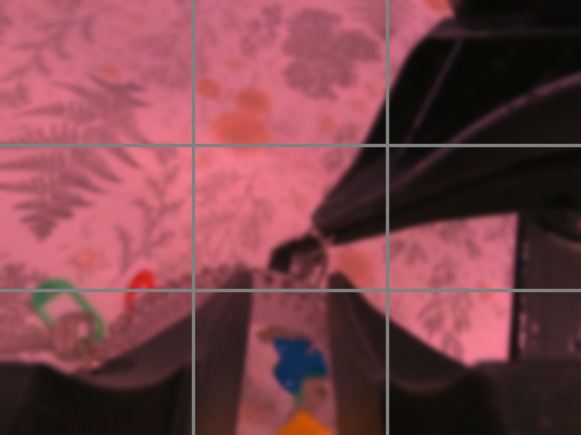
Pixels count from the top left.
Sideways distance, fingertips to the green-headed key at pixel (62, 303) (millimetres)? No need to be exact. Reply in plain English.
About 126 mm left, I think.
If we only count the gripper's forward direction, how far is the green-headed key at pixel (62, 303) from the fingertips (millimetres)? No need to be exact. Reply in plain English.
Around 43 mm to go.
